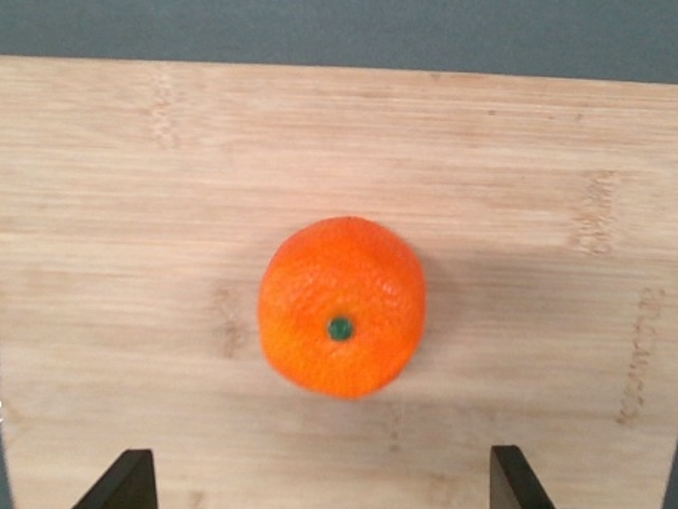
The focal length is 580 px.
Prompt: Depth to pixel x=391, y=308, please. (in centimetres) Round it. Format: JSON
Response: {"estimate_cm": 20}

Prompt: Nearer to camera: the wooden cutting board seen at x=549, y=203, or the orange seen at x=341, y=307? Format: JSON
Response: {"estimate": "orange"}

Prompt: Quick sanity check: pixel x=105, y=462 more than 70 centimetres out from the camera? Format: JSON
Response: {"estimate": false}

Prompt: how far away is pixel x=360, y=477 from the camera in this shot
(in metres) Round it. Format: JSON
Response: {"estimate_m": 0.28}

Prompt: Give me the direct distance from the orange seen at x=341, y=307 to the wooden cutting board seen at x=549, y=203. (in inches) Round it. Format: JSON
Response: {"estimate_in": 4}

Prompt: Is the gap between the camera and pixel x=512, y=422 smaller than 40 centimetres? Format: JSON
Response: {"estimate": true}

